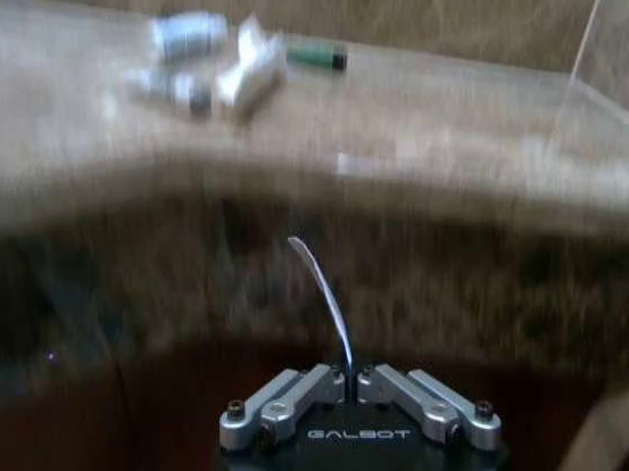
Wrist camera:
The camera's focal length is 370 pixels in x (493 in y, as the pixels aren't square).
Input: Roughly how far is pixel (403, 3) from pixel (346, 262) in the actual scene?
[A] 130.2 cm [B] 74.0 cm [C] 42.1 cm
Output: [C]
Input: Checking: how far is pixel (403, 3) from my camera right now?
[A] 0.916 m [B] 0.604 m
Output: [B]
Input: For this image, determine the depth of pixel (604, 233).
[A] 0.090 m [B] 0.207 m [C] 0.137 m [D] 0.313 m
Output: [D]
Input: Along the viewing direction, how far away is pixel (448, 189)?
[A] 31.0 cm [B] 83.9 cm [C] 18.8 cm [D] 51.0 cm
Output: [A]
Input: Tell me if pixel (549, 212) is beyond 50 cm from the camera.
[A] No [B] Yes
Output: [A]
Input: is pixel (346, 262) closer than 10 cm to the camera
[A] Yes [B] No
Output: [B]
